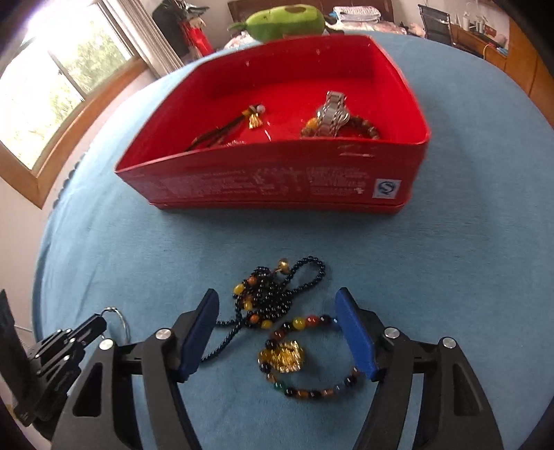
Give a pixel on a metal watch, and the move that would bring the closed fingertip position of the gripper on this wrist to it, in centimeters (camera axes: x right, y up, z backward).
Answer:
(332, 110), offset (4.8, 14.7, -3.0)

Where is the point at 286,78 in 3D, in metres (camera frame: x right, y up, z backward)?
(0.015, 0.229, -0.247)

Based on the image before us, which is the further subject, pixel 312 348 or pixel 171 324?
pixel 171 324

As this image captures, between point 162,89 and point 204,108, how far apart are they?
0.373 metres

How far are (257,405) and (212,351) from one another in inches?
2.03

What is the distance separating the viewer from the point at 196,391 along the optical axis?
12.3 centimetres

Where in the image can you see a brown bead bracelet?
[364,125]

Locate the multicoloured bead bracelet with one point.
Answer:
(311, 360)

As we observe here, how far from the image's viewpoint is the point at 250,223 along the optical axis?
0.167 meters

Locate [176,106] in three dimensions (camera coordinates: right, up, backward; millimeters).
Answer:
(-129, 168, -215)

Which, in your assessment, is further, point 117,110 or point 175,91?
point 117,110

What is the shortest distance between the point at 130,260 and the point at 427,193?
29.0 centimetres

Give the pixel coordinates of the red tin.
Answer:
(277, 193)

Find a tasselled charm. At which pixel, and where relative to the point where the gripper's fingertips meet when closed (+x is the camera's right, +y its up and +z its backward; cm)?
(252,115), offset (-2.9, 17.7, -9.0)

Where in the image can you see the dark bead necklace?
[270, 297]

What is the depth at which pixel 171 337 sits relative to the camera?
0.071 meters

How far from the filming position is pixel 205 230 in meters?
0.176

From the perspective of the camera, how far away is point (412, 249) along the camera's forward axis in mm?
125

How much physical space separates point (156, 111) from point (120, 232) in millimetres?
153

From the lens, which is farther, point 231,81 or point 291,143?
point 231,81

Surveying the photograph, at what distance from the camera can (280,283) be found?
133mm

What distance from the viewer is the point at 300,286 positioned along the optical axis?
0.433 feet

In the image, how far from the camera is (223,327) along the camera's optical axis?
5.48 inches
